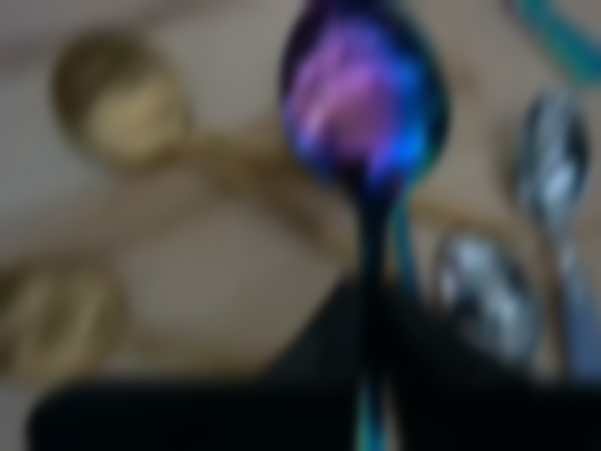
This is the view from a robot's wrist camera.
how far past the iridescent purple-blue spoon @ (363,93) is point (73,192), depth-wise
around 5.2 cm
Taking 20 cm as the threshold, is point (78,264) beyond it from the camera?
no
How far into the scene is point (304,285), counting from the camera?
around 15.0 cm
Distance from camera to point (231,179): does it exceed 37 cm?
no
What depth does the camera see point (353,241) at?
around 15.4 cm
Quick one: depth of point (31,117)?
around 14.6 cm
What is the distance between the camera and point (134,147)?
around 13.6 cm
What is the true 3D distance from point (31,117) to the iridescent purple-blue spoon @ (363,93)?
around 11.9 cm
